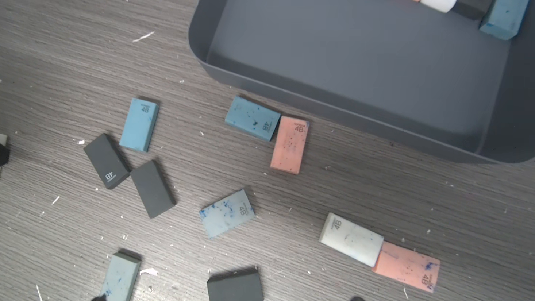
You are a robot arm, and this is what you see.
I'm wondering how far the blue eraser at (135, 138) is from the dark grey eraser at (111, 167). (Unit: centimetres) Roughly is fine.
3 cm

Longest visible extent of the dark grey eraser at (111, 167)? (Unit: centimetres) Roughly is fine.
5 cm

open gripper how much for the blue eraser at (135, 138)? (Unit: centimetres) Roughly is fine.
3 cm

